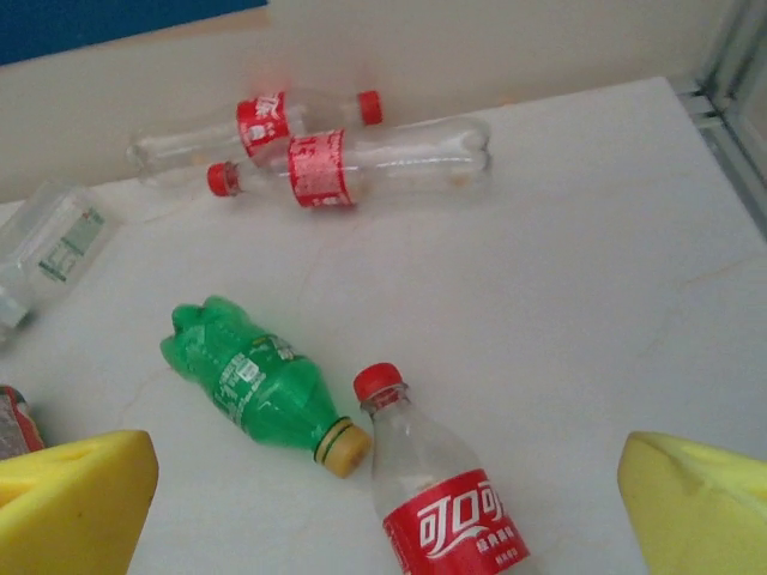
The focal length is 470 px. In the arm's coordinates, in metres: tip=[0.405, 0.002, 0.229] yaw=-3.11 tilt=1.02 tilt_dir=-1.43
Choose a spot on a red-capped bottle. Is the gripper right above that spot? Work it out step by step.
Red-capped bottle: at (448, 526)
Spot straight below the gripper: (443, 523)
Gap right in the picture ≈ 0.003 m
Gap up in the picture ≈ -0.001 m
Picture right, in the arm's axes = (cos(yaw), sin(yaw)) = (cos(-3.11), sin(-3.11)) = (-1.000, -0.032)
Picture up, in the arm's axes = (-sin(yaw), cos(yaw)) = (0.032, -1.000)
Move = gap right × picture right + gap up × picture up = 0.003 × (-1.000, -0.032) + (-0.001) × (0.032, -1.000) = (-0.003, 0.001) m
Target = tip + move = (0.405, 0.002) + (-0.003, 0.001) = (0.402, 0.003) m
Length of the move = √((-0.003)² + 0.001²) = 0.003 m
Lined up (within 0.02 m)? 0.003 < 0.02, so yes
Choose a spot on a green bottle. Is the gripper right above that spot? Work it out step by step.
Green bottle: at (265, 386)
Spot straight below the gripper: (443, 523)
Gap right in the picture ≈ -0.100 m
Gap up in the picture ≈ 0.074 m
Picture right, in the arm's axes = (cos(yaw), sin(yaw)) = (cos(-3.11), sin(-3.11)) = (-1.000, -0.032)
Picture up, in the arm's axes = (-sin(yaw), cos(yaw)) = (0.032, -1.000)
Move = gap right × picture right + gap up × picture up = -0.100 × (-1.000, -0.032) + 0.074 × (0.032, -1.000) = (0.102, -0.071) m
Target = tip + move = (0.405, 0.002) + (0.102, -0.071) = (0.507, -0.069) m
Length of the move = √(0.102² + (-0.071)²) = 0.124 m
Lined up (within 0.02 m)? 0.124 ≥ 0.02, so no
